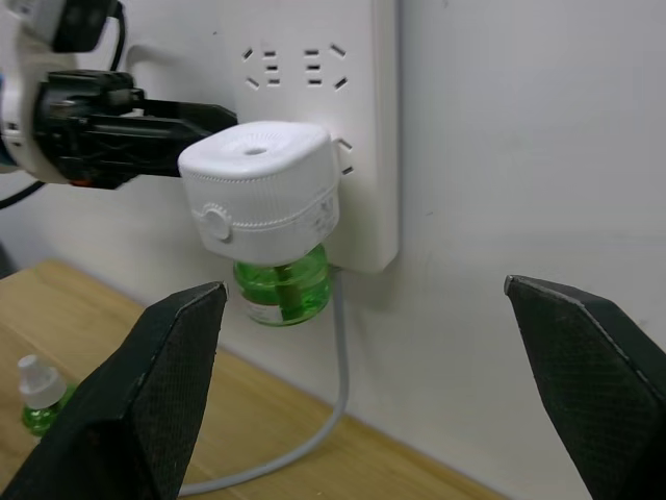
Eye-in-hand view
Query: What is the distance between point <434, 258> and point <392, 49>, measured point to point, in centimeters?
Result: 11.1 centimetres
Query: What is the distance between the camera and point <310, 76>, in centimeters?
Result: 17.8 centimetres
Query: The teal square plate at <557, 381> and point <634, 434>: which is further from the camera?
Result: I don't see any teal square plate in this image.
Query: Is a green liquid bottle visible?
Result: yes
